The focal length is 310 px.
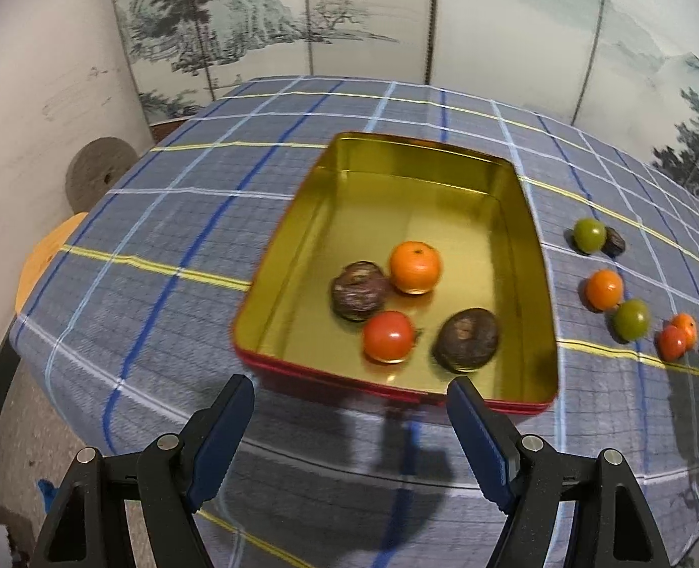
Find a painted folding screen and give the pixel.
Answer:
[398, 16]

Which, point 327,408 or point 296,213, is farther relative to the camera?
point 296,213

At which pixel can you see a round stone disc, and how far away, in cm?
(96, 177), 104.5 cm

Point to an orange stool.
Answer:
[43, 263]

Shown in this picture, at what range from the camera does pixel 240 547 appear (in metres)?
0.118

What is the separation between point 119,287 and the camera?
0.746ft

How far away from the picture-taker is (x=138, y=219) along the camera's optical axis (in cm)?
28.8

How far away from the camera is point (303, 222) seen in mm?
239

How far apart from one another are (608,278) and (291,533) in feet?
0.960

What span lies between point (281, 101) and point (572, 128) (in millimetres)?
602

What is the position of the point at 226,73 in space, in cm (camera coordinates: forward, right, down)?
(104.0, -52.9, -92.3)

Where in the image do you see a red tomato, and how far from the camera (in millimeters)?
[389,337], 172 millimeters

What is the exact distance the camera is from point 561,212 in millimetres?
287

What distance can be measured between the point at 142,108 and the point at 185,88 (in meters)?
0.373

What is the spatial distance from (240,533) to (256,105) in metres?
0.586

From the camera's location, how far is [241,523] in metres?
0.127

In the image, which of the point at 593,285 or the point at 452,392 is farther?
the point at 593,285

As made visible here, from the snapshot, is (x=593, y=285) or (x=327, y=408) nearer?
(x=327, y=408)

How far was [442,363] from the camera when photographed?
0.187m

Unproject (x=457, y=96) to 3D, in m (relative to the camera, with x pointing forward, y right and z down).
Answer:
(0.502, 0.212, -0.370)

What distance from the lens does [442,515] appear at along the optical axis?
0.128 meters
